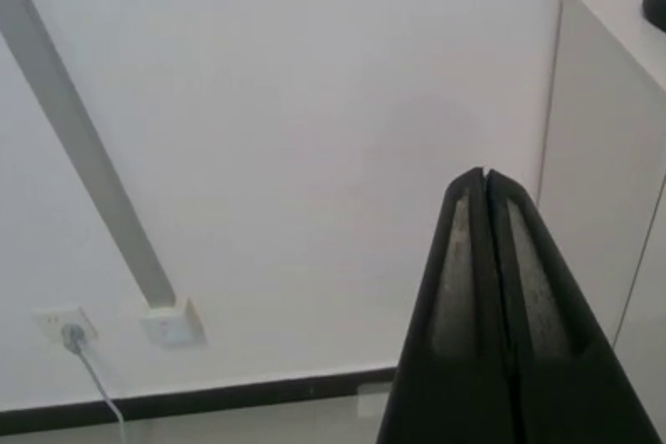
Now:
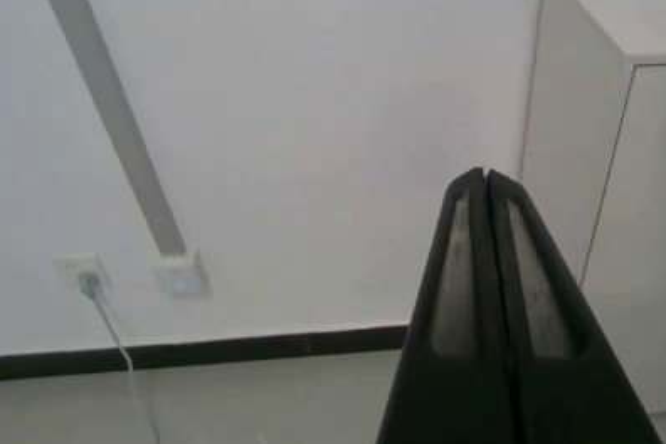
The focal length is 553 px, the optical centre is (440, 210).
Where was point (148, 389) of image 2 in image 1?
[143, 440]
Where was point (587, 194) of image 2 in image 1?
[623, 248]
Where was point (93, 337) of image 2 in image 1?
[79, 390]
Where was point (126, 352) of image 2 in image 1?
[114, 404]
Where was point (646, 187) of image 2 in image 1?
out of view
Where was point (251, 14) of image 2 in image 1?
[235, 48]
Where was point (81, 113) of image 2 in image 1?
[52, 161]
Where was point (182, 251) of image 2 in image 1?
[172, 301]
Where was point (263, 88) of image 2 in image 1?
[252, 127]
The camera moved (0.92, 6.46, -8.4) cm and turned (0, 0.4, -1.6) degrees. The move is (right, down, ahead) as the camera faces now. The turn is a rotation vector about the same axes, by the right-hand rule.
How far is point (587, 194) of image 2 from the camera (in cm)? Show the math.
Match in image 1: (623, 248)
Lens distortion: small
Without the rotation = (623, 248) rotated by (0, -0.4, 1.6) degrees = (618, 253)
Shift in y = 253 − 194 = 59 px
Pixels from centre = 253 − 210 = 43 px
Depth = (focal length × move down − pixels from centre × move ahead) ÷ shift = (553 × 6.46 − 43 × (-8.4)) ÷ 59 = (3572.38 − (-361.2)) ÷ 59 = 3933.58 ÷ 59 = 66.7 cm
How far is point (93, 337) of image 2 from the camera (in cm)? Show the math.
Match in image 1: (79, 390)
Lens distortion: small
Without the rotation = (79, 390) rotated by (0, -0.4, 1.6) degrees = (69, 381)
Shift in y = 381 − 337 = 44 px
Pixels from centre = 381 − 210 = 171 px
Depth = (focal length × move down − pixels from centre × move ahead) ÷ shift = (553 × 6.46 − 171 × (-8.4)) ÷ 44 = (3572.38 − (-1436.4)) ÷ 44 = 5008.78 ÷ 44 = 113.8 cm
